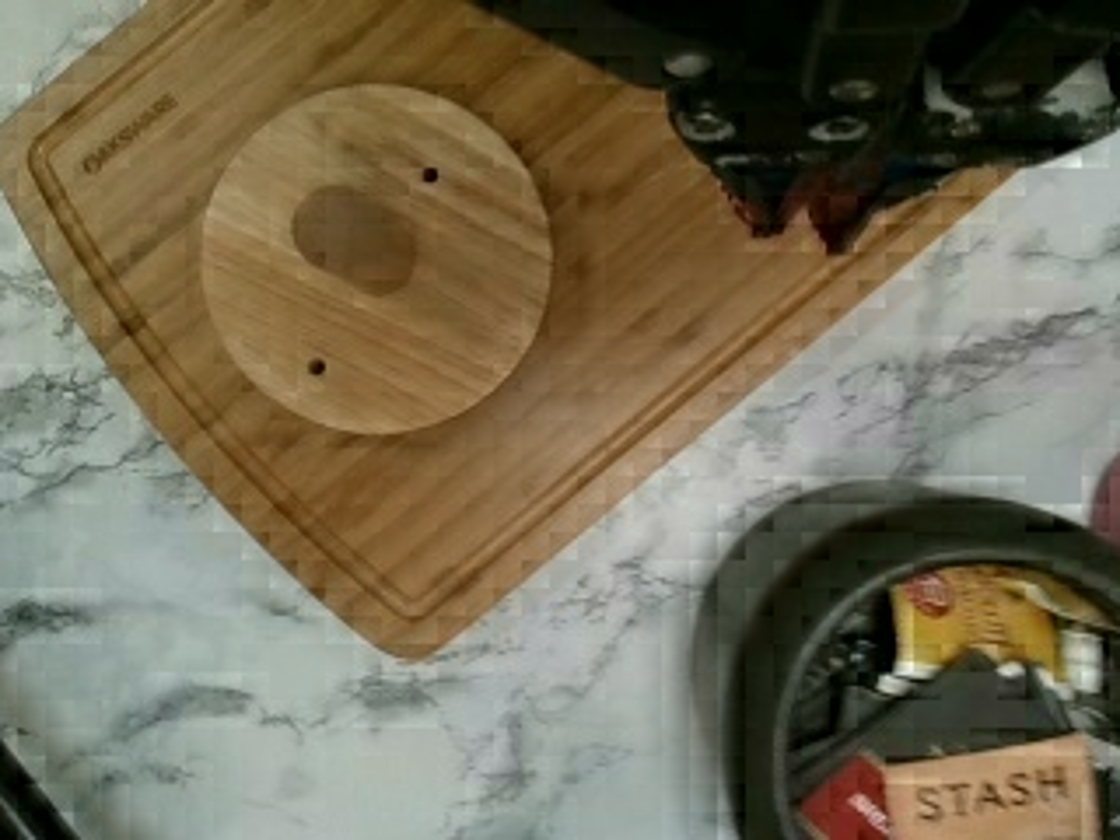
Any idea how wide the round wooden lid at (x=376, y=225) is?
14.1 centimeters

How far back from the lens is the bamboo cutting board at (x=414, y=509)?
46.1 centimeters

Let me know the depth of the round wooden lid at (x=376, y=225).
44.0 centimeters

